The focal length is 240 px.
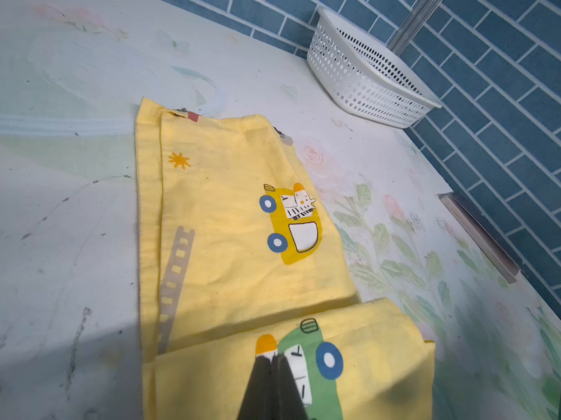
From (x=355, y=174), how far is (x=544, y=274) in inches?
19.92

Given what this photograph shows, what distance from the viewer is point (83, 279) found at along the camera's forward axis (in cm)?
12.9

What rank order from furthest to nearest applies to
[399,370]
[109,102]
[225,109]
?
[225,109]
[109,102]
[399,370]

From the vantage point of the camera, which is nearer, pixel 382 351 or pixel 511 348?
pixel 382 351

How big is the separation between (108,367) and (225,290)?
2.80 inches

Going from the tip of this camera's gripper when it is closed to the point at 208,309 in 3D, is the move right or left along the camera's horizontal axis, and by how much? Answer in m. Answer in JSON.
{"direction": "left", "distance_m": 0.042}

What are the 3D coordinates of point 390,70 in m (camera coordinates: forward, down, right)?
(0.708, -0.370, 0.312)

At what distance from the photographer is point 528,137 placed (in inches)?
20.84

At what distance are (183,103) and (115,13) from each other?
0.515 ft

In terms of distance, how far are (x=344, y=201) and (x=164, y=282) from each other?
23.4cm

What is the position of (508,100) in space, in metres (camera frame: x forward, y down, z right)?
(0.552, -0.222, 0.499)

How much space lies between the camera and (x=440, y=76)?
650 millimetres

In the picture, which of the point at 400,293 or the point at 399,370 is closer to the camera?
the point at 399,370

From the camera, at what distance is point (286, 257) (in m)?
0.193

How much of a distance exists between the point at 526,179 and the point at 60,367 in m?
0.778

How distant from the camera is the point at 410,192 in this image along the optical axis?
0.442 m

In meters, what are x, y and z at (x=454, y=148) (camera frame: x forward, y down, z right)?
(0.637, -0.145, 0.448)

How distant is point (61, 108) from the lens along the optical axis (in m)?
0.184

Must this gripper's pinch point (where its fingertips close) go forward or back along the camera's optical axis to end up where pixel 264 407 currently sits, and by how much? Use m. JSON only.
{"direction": "back", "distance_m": 0.028}

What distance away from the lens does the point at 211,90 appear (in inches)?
11.86

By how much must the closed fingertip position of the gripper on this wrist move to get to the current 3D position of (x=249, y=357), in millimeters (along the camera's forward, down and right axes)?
(33, 21, -13)

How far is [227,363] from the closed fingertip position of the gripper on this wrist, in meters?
0.044

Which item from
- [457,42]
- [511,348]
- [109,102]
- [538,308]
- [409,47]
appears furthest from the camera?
[409,47]

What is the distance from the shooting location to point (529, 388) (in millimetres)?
298

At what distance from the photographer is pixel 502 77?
1.833ft

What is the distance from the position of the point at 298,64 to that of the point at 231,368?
21.46 inches
